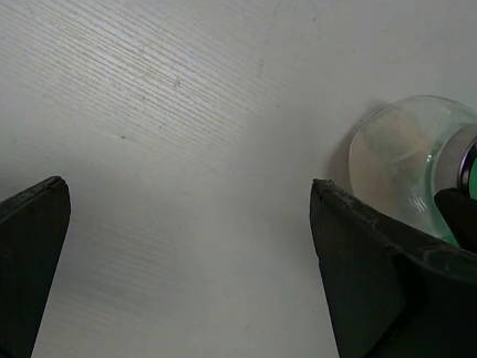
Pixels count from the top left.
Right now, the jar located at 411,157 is 19 centimeters from the gripper tips.
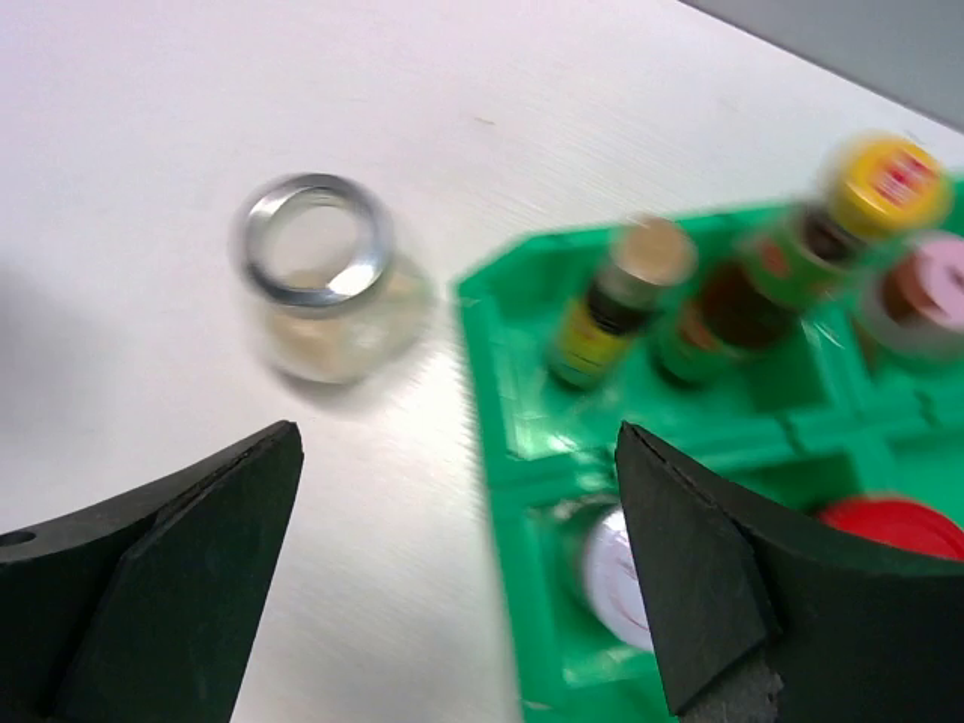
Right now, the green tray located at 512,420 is 16 centimeters from the gripper tips.
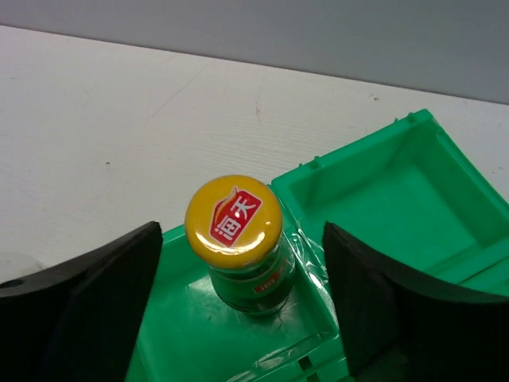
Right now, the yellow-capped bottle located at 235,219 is 5 centimeters from the gripper tips.
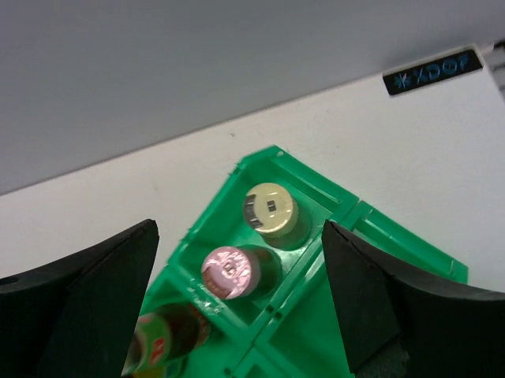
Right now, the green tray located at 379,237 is 23 centimeters from the gripper tips.
